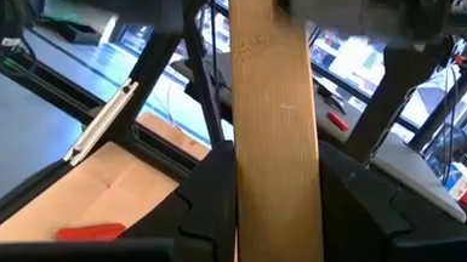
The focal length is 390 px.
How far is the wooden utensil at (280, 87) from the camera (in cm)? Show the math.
Physical size: about 1.9 cm
Endpoints: (231, 89), (311, 87)
Size in pixels = sqrt((311 - 231)^2 + (89 - 87)^2) = 80 px
Distance from the camera = focal length * physical size / size in pixels = 390 * 1.9 / 80 = 9.3 cm
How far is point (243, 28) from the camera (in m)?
0.095
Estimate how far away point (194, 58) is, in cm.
59.9
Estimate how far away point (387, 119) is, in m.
0.545
